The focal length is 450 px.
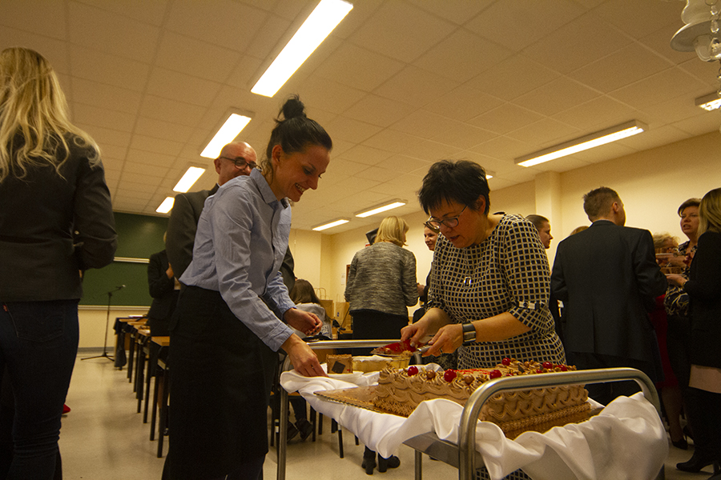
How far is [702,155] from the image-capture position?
5.39 metres

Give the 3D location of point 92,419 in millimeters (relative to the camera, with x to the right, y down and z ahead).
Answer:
(-2212, 1485, 3709)

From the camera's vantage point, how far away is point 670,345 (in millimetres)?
2973

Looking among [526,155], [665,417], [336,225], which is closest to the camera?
[665,417]

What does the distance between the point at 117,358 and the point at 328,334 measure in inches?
191

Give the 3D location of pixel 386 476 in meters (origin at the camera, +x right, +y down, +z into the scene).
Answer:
(0.15, 1.34, 2.54)

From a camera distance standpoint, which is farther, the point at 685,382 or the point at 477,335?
the point at 685,382

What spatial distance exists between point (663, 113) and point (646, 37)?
1.71 m

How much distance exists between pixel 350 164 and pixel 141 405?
3.97 m

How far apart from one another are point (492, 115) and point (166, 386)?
398 cm

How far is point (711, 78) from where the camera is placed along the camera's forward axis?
13.4ft

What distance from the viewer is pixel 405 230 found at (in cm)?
351

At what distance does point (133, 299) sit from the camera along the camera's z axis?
9.76m

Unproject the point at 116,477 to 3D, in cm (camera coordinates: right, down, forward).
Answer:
(-134, 130, 246)

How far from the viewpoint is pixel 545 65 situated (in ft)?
12.5

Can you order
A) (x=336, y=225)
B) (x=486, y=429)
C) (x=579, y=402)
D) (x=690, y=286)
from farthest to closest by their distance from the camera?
(x=336, y=225)
(x=690, y=286)
(x=579, y=402)
(x=486, y=429)

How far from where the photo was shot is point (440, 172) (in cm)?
143

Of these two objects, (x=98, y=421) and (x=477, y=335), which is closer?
(x=477, y=335)

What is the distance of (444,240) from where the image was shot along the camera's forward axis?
5.42ft

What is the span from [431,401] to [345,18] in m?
3.06

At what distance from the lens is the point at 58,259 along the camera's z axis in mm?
1288

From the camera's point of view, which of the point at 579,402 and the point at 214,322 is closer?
the point at 579,402

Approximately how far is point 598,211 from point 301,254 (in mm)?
9748
